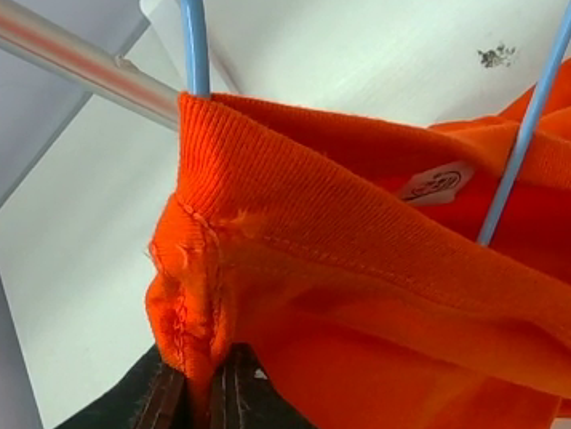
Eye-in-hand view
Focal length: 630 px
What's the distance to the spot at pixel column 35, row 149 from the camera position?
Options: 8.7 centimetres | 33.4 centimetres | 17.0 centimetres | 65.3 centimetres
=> 65.3 centimetres
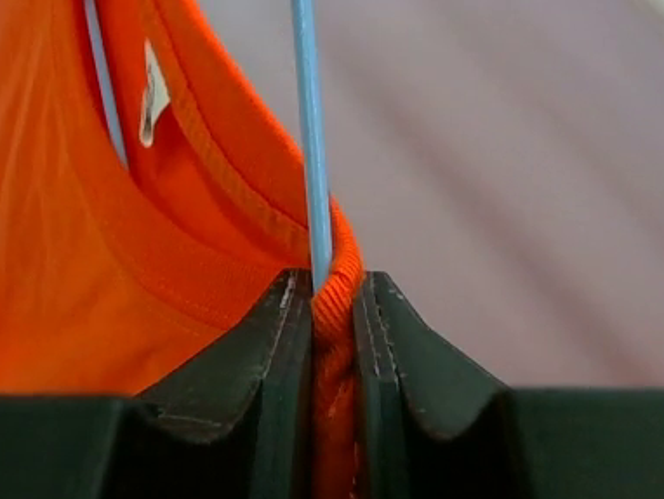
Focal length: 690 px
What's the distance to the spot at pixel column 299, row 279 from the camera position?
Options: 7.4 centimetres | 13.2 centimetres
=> 13.2 centimetres
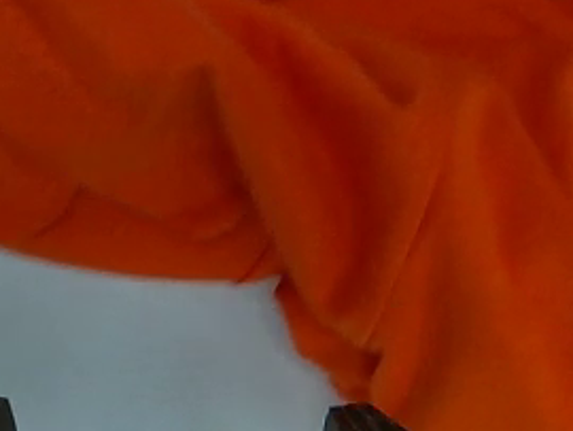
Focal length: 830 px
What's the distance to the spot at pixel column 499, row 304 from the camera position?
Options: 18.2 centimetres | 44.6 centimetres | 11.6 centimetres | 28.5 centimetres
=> 18.2 centimetres
